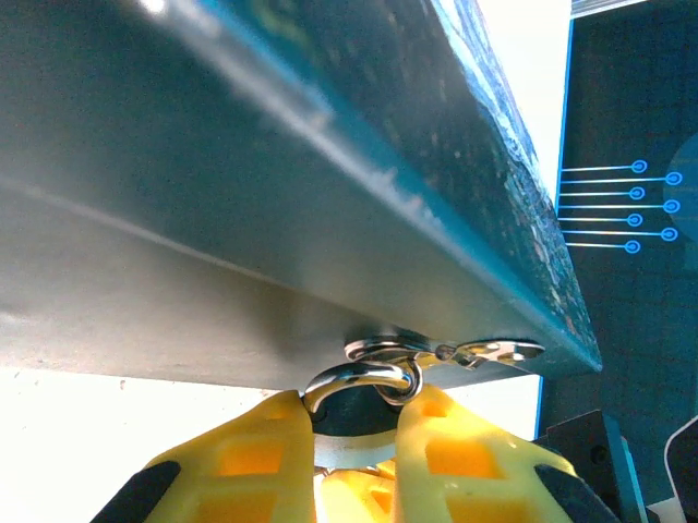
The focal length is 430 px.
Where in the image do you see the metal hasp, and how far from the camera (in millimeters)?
[458,350], 84 millimeters

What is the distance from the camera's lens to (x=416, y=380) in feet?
0.28

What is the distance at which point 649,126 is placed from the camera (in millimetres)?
572

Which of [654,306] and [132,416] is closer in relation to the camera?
[132,416]

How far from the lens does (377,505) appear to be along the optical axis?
11.3 centimetres

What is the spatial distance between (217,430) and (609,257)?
644mm

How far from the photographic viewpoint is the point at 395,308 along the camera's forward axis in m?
0.07

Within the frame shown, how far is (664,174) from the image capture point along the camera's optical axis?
55.7 centimetres

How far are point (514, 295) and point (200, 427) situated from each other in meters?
0.13

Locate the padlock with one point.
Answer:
[364,382]

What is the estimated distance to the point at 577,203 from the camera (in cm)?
61.8

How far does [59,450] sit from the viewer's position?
115 millimetres

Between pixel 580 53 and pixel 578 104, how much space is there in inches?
3.08

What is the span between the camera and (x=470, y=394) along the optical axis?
1.191ft

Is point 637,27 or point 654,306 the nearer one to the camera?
point 654,306

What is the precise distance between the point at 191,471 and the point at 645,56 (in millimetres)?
750

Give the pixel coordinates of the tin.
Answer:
(273, 162)

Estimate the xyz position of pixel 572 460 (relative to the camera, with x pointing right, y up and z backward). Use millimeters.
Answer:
(80, -72, -151)

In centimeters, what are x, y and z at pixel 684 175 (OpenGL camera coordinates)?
(43.5, 11.0, -54.5)

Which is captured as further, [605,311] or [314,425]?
[605,311]
